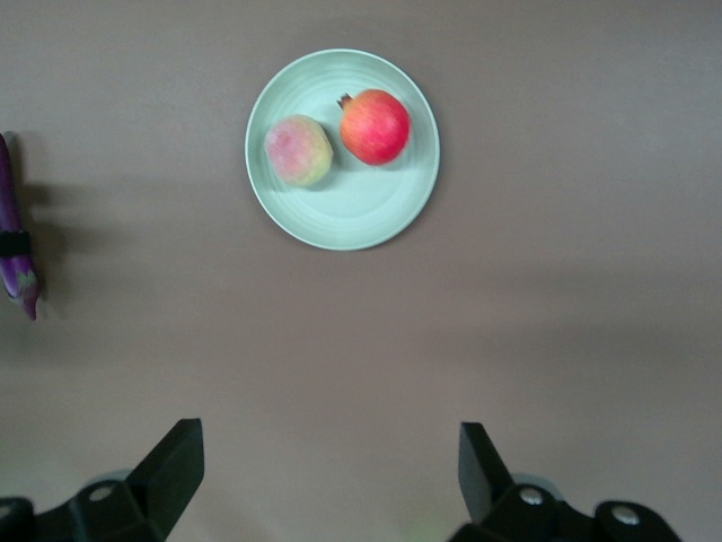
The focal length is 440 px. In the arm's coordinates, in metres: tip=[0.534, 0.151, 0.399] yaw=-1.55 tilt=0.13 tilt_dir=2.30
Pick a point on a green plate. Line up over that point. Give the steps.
Green plate: pixel (339, 216)
Where the gripper would land: (383, 257)
Error right in the image ≈ -0.054 m
Error up in the image ≈ 0.052 m
Image right, in the arm's axes = (cos(yaw), sin(yaw)) = (cos(-1.55), sin(-1.55)) = (0.021, -1.000)
Image up, in the arm's axes = (-sin(yaw), cos(yaw)) = (1.000, 0.021)
Move = error right × image right + error up × image up = -0.054 × (0.021, -1.000) + 0.052 × (1.000, 0.021) = (0.051, 0.055) m
New position = tip + move = (0.534, 0.151) + (0.051, 0.055) = (0.585, 0.206) m
Length of the move = √(0.051² + 0.055²) = 0.075 m
Lined up to begin with (within 0.02 m)? 0.075 ≥ 0.02, so no
